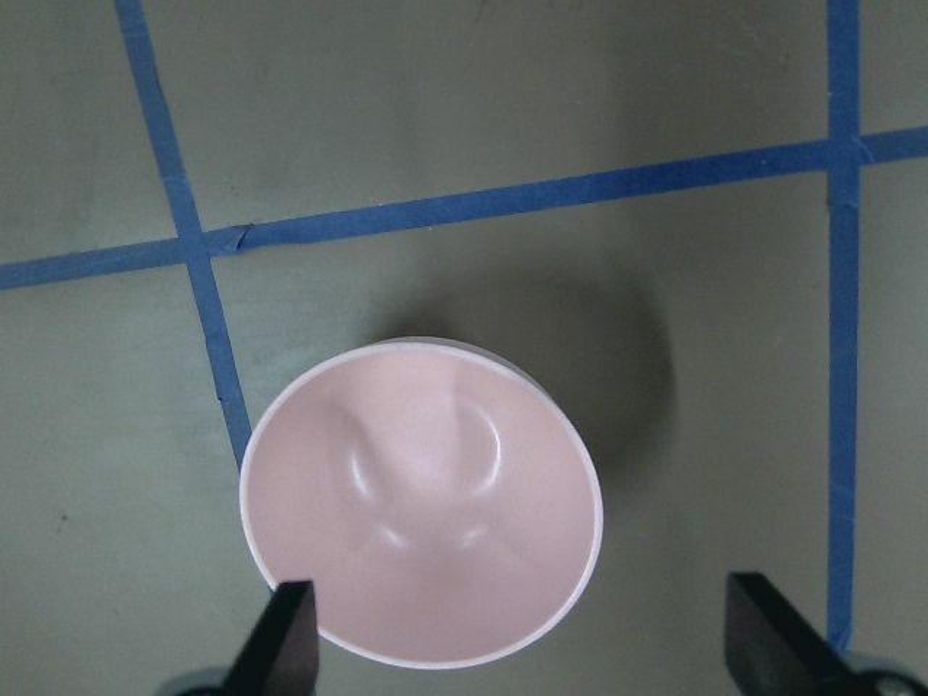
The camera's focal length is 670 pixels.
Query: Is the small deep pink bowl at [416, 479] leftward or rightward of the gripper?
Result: That's left.
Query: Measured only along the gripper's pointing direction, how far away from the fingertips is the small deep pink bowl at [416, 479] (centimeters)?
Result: Around 11.0 cm to go.
